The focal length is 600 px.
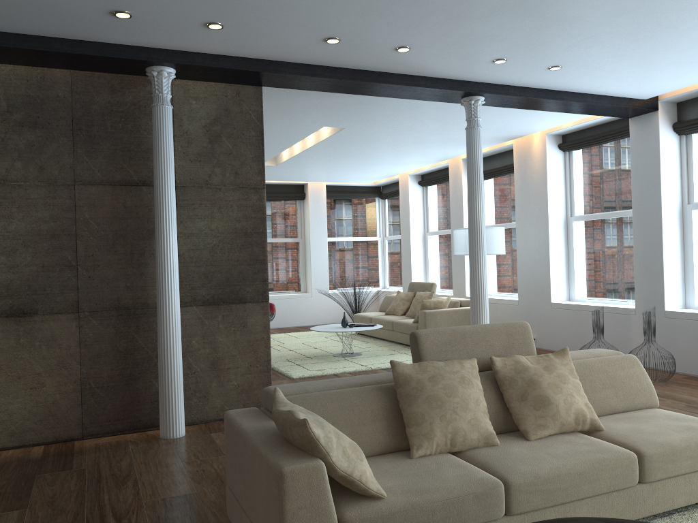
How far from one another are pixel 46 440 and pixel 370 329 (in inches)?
173

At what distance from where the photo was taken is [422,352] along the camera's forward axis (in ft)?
10.7

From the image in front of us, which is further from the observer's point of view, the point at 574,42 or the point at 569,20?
the point at 574,42

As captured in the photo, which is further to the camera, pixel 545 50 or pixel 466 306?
pixel 466 306

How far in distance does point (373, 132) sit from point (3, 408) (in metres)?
5.22

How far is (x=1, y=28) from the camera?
4120 mm

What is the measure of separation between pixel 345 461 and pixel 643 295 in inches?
224

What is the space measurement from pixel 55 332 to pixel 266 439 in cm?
284

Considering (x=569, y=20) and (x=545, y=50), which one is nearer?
(x=569, y=20)

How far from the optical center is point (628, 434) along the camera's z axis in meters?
3.14

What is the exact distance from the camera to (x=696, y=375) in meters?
6.38

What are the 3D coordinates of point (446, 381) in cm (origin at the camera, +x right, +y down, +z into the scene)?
(49, 60, 305)

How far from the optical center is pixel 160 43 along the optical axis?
448cm

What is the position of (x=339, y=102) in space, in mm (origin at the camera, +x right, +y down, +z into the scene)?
(-103, -1662, 6311)

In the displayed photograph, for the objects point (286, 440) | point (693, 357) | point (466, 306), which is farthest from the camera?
point (466, 306)

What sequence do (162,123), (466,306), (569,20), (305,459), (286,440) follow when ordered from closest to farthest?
1. (305,459)
2. (286,440)
3. (569,20)
4. (162,123)
5. (466,306)

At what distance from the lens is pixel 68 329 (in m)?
4.70

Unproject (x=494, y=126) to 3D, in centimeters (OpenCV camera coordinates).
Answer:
(186, -173, 771)

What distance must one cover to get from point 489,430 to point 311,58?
329 cm

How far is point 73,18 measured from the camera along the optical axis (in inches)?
157

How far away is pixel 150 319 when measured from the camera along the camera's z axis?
495 centimetres

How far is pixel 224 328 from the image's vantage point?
204 inches

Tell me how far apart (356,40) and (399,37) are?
12.7 inches
